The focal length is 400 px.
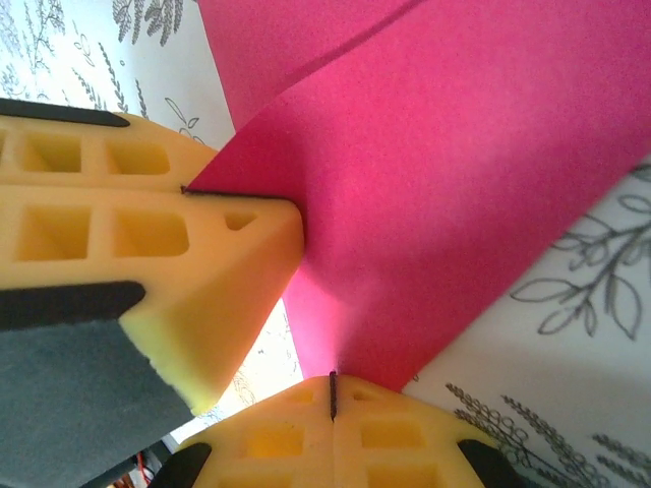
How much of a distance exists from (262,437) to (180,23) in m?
0.092

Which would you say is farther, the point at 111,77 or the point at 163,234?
the point at 111,77

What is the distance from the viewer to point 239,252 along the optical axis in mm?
61

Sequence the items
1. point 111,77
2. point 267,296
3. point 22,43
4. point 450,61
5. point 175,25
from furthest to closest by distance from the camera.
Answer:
point 22,43
point 111,77
point 175,25
point 267,296
point 450,61

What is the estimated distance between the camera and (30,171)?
0.060 m

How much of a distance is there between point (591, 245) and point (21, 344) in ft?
0.209

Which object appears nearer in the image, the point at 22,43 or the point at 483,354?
the point at 483,354

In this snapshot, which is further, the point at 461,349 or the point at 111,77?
the point at 111,77

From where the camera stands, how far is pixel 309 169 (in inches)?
2.80

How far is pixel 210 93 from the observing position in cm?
9.3

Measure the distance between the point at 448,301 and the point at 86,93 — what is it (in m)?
0.169

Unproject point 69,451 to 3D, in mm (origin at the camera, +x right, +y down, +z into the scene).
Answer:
(-40, 32, 60)

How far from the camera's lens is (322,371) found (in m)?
0.097

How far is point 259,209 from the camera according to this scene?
0.070 m

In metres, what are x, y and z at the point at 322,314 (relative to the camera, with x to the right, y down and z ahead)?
(-0.001, 0.016, 0.088)

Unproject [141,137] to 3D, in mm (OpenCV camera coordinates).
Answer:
(-35, -20, 74)

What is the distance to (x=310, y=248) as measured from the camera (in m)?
0.081

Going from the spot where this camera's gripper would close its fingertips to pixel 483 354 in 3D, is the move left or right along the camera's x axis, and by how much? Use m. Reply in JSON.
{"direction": "right", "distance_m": 0.023}

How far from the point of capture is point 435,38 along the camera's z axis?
0.161 feet

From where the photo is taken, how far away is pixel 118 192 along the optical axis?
0.061 m

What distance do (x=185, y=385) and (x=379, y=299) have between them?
35mm

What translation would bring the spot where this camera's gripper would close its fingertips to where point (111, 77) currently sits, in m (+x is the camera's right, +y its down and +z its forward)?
(-0.077, -0.093, 0.043)

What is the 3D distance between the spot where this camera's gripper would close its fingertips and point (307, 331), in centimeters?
1.6

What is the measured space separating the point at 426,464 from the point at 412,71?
0.181 ft

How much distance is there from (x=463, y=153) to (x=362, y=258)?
0.089 ft

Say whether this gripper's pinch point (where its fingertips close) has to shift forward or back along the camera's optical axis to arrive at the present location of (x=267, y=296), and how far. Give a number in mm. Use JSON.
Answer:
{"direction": "back", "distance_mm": 20}

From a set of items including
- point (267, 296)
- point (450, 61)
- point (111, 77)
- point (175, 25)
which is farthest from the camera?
point (111, 77)
